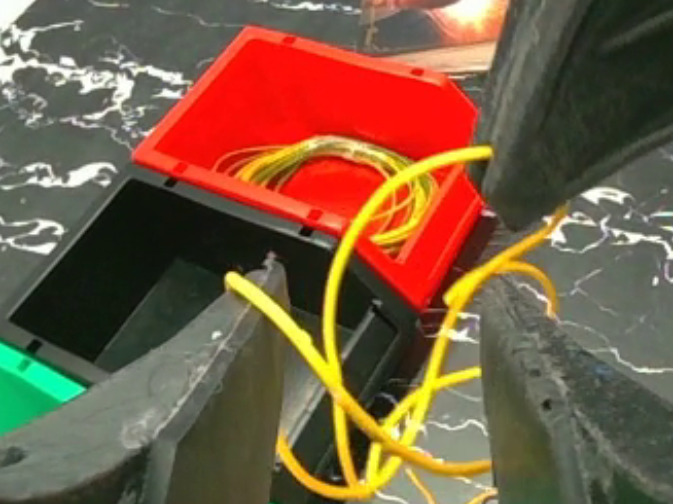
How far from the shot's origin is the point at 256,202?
468 millimetres

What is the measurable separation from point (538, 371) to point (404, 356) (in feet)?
1.283

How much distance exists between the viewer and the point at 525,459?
0.341ft

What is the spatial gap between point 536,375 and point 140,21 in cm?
66.5

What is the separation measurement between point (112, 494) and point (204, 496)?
29 millimetres

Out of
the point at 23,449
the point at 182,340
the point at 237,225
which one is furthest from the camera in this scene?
the point at 237,225

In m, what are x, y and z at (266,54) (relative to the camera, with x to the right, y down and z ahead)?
(-0.042, -0.123, 0.551)

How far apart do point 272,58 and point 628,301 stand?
259mm

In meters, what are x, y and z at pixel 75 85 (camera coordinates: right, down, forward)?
(-0.196, -0.127, 0.679)

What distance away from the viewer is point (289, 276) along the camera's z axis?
49.3cm

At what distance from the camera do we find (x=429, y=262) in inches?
18.71

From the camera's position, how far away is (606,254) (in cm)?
49.9

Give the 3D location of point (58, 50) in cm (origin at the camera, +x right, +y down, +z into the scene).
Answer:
(-21.8, -16.0, 70.8)

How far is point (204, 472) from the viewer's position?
0.302 feet

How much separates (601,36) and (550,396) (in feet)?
0.252

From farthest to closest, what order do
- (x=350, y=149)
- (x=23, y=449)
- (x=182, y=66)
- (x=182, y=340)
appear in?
(x=182, y=66), (x=350, y=149), (x=182, y=340), (x=23, y=449)

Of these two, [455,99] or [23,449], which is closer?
[23,449]

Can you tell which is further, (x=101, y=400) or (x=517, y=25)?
(x=517, y=25)

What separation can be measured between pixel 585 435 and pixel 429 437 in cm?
38.7

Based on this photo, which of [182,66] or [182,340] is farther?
[182,66]

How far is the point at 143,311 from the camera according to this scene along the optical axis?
21.18 inches

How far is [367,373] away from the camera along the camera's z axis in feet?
1.471

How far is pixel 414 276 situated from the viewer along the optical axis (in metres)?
0.468
